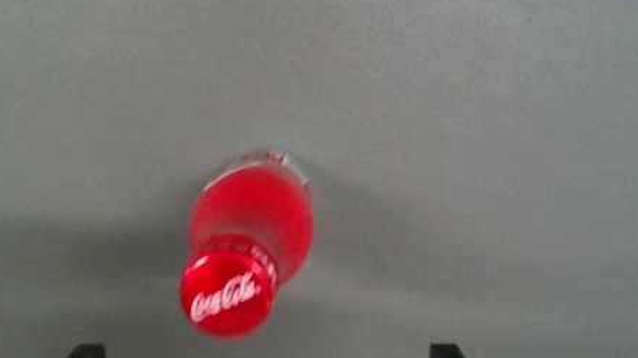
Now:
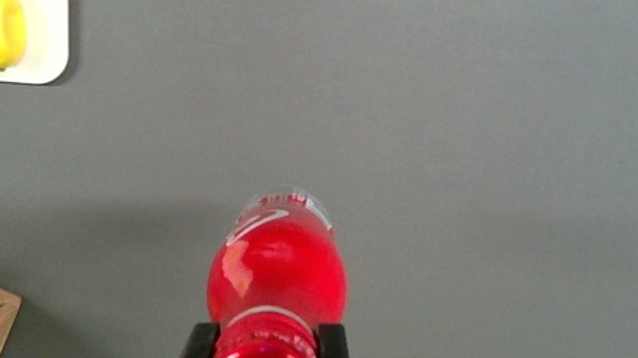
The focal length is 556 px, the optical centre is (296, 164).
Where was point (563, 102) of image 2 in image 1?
out of view
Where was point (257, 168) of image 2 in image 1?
hidden
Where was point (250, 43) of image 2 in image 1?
[234, 74]
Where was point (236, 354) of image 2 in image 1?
moved
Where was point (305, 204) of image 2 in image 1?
moved
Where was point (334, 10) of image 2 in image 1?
[390, 18]
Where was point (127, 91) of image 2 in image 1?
[4, 155]
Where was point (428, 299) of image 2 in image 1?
out of view
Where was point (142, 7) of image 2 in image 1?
[38, 4]
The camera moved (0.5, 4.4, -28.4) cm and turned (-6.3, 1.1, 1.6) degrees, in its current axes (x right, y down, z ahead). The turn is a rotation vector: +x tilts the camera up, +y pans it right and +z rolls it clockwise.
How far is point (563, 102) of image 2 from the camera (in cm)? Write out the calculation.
Match in image 1: out of view, so can't triangulate
Depth ≈ 62.5 cm
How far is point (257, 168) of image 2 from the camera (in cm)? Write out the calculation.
Match in image 1: hidden, so can't triangulate
Depth ≈ 62.8 cm
